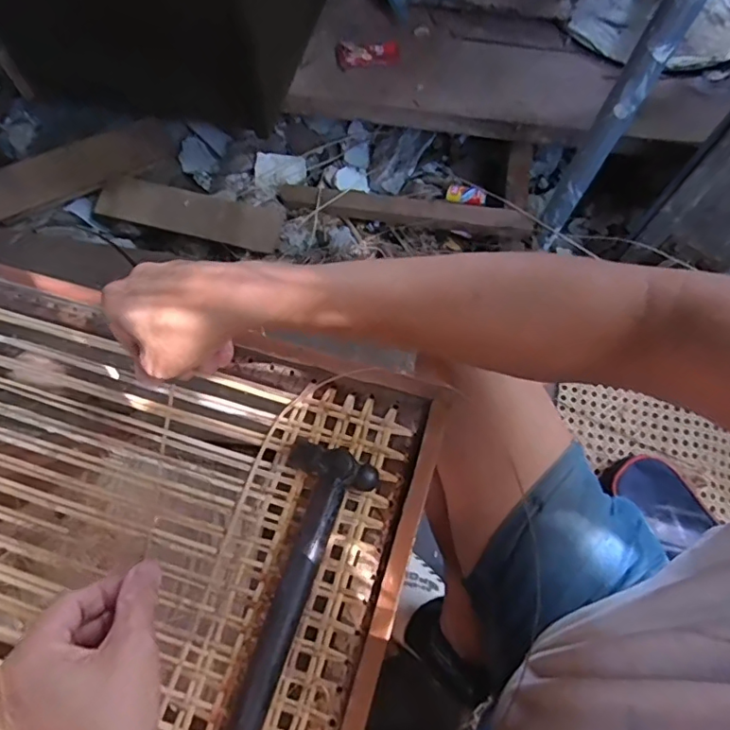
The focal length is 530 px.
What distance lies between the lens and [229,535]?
0.347 m

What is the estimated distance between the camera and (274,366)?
0.392m

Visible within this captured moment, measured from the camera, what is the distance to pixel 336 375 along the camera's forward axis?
0.383 metres

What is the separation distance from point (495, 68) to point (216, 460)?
120.5 cm

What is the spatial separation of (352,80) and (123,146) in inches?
21.62

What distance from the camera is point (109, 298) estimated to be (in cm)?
33.0

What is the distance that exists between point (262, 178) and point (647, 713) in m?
1.215

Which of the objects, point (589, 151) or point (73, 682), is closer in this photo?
point (73, 682)

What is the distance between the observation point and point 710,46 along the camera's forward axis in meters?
1.180

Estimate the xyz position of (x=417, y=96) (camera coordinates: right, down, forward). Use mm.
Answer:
(113, -575, 1132)

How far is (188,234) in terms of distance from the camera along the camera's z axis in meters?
1.119

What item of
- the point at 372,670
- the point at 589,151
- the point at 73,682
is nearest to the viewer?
the point at 73,682

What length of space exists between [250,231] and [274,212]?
3.09 inches

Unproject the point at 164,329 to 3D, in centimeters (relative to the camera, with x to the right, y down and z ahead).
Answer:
(-11.7, -2.1, 30.7)

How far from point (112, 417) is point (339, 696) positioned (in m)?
0.241

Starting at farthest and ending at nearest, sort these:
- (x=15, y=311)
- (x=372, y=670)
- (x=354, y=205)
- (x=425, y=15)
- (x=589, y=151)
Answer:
(x=425, y=15) → (x=354, y=205) → (x=589, y=151) → (x=15, y=311) → (x=372, y=670)

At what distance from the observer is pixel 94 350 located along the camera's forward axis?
40.1cm

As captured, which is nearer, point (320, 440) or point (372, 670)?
point (372, 670)

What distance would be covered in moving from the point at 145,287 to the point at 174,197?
3.060 ft

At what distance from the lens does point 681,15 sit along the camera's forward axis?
645 millimetres

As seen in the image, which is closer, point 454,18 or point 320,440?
point 320,440

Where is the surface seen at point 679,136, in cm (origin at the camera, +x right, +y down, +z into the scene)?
(63.8, -46.4, 107.1)

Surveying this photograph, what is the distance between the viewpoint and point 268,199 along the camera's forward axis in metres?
1.182
